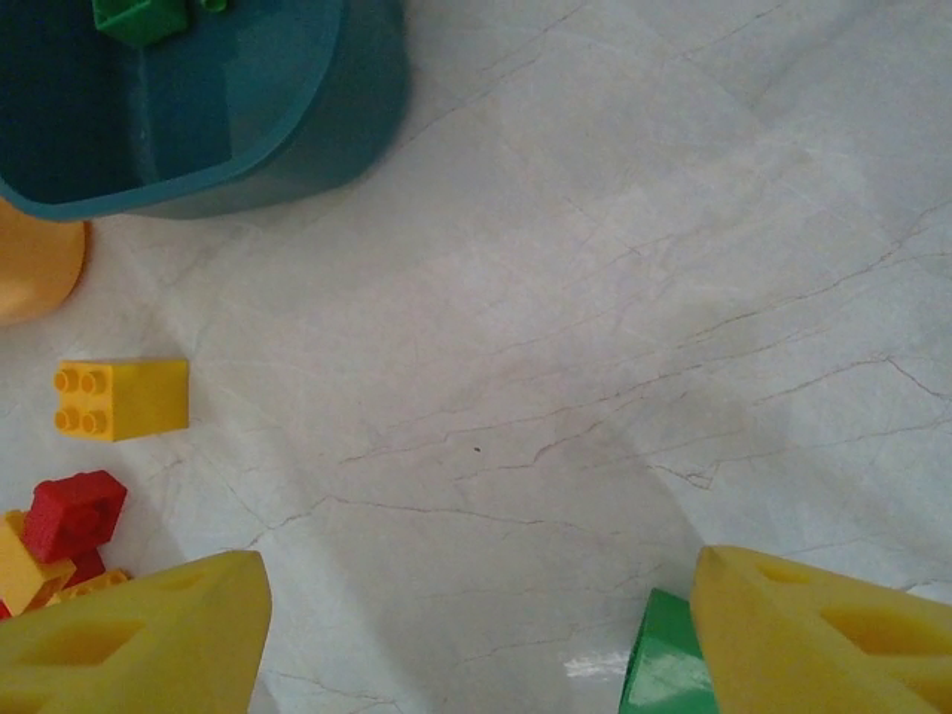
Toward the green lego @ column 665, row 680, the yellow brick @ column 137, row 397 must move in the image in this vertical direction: down.
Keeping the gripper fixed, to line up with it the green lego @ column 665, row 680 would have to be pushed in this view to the left.
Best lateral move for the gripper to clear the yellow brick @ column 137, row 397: right.
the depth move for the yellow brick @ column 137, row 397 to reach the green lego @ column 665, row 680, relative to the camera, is closer
